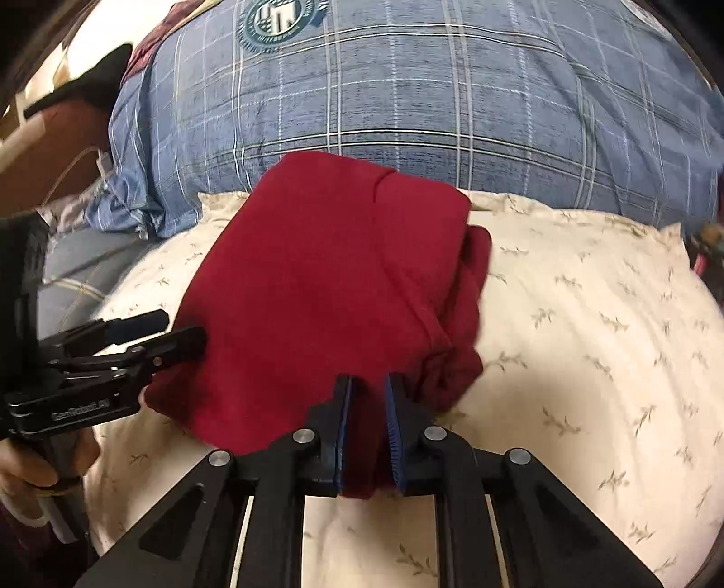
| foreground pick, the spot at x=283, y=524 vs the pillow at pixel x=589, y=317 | The spot at x=283, y=524. |
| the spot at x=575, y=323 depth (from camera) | 15.7 centimeters. |
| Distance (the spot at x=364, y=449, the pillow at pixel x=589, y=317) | 18.1 centimeters. |
